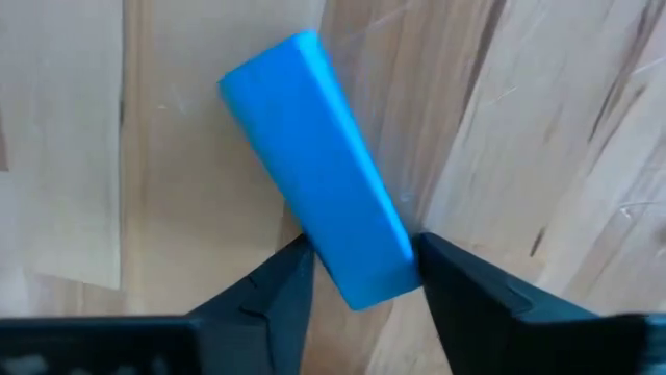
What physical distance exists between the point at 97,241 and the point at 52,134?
0.040m

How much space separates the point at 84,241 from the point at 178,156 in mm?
54

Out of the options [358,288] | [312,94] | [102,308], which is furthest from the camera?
[102,308]

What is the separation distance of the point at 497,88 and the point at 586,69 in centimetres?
2.3

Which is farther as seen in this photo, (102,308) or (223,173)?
(102,308)

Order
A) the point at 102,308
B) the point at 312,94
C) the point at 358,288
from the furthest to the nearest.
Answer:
1. the point at 102,308
2. the point at 358,288
3. the point at 312,94

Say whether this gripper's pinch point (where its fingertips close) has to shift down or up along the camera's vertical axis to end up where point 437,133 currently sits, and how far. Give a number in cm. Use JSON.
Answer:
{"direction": "up", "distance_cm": 3.5}

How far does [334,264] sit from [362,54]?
0.059m

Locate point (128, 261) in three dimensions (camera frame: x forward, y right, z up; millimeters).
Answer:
(125, -79, -27)

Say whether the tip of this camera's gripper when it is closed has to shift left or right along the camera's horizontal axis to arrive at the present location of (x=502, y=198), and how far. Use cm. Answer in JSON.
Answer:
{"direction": "right", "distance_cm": 4.1}

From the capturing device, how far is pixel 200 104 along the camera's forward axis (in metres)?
0.101

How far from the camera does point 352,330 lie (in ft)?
0.431

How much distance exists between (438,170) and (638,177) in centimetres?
6.0

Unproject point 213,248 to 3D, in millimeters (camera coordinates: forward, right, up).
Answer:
(120, -45, -21)

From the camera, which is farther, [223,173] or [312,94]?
[223,173]

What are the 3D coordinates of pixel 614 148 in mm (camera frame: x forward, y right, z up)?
(99, 81, 12)

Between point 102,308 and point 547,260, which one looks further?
point 102,308

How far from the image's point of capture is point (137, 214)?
0.117m

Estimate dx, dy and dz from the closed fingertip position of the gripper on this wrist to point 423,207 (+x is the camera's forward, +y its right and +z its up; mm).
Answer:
(0, 17, 12)

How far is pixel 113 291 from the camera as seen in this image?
131 mm

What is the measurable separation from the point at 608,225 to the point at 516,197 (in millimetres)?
32

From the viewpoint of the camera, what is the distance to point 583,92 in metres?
0.093

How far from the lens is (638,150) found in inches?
3.87

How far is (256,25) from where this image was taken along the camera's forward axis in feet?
0.301

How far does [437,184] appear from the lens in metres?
0.106

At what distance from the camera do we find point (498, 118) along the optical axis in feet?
0.319

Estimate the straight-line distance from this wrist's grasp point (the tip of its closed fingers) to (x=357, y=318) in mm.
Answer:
37
